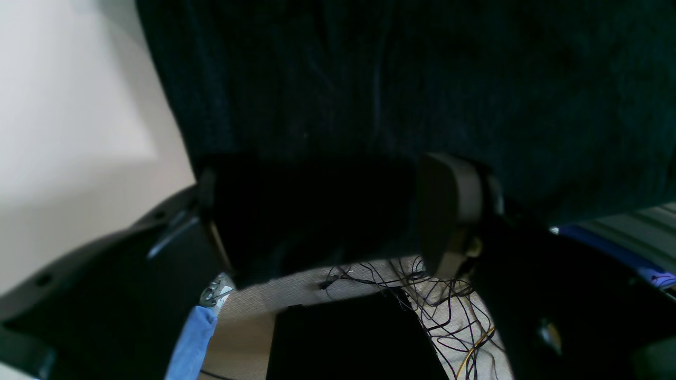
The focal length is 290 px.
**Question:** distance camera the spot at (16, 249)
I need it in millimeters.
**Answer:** It's roughly 130 millimeters from the lens.

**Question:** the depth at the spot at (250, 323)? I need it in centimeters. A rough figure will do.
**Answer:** Depth: 105 centimeters.

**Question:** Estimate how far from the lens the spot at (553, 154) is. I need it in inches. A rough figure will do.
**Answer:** Approximately 5 inches.

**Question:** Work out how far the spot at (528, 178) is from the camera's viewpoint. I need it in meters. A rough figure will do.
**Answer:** 0.13 meters, roughly.

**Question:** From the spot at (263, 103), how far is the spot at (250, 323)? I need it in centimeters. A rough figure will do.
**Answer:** roughly 112 centimeters

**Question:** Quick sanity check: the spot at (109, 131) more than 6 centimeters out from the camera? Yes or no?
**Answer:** yes

